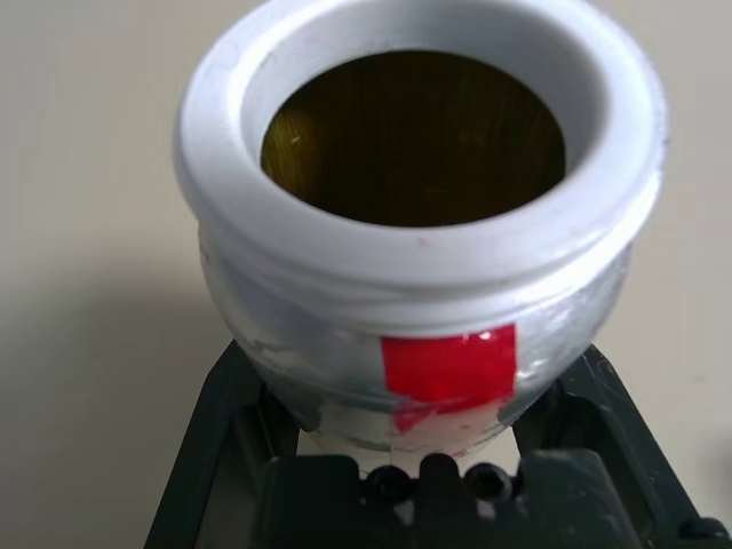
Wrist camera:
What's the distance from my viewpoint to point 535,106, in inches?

About 2.8 in

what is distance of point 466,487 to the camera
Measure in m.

About 0.059 m

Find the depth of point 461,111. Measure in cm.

About 8.1 cm

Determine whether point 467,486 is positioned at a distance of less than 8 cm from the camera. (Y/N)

Y

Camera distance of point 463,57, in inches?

About 2.9 in

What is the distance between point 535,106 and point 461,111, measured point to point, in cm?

About 1.4 cm

